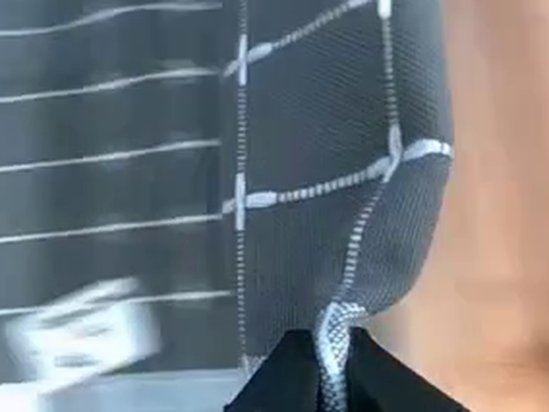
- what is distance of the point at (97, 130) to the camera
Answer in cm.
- about 25.5 cm
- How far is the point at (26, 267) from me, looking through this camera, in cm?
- about 25.2 cm
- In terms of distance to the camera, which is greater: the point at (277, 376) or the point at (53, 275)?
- the point at (53, 275)
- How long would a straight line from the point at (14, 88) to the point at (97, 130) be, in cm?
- about 4.2 cm
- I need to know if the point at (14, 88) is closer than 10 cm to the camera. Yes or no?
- no
